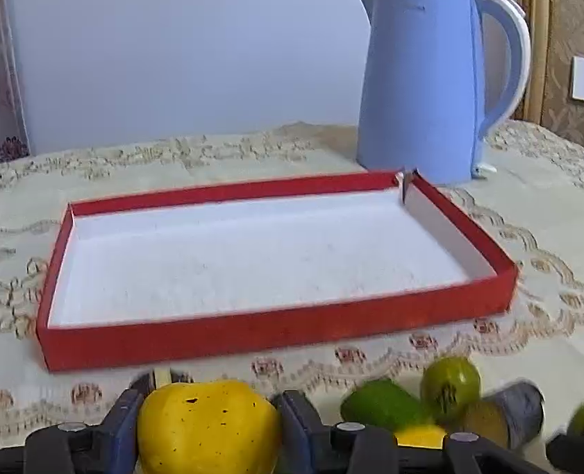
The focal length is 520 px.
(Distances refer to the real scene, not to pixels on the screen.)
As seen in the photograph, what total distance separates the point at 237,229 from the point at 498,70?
0.875 meters

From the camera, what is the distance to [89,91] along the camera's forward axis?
1.261 meters

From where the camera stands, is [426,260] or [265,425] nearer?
[265,425]

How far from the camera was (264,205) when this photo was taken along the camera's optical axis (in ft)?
1.535

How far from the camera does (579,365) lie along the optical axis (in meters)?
0.305

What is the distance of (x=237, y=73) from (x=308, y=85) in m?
0.177

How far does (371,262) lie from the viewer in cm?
41.0

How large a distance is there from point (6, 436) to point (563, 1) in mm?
1134

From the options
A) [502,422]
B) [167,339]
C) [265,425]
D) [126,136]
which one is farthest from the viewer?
[126,136]

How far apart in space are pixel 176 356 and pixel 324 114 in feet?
3.441

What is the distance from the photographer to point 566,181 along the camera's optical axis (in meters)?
0.637

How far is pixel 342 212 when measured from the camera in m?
0.484

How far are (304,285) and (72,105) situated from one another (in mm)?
1143

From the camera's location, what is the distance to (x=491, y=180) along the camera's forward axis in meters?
0.610

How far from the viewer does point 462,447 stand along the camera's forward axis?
9.1 centimetres

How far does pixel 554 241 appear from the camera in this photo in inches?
18.42

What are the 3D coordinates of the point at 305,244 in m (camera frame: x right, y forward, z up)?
(0.011, 0.431, -0.006)

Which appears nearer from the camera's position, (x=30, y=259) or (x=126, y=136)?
(x=30, y=259)

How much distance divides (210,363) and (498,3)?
48.4 centimetres

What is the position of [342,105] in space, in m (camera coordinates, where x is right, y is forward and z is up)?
(0.129, 1.242, 0.321)

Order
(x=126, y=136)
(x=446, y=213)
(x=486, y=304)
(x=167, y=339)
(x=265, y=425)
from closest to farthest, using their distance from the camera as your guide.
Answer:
(x=265, y=425)
(x=167, y=339)
(x=486, y=304)
(x=446, y=213)
(x=126, y=136)

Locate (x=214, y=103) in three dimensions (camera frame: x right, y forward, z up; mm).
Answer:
(-189, 1276, 340)

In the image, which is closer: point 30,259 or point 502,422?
point 502,422
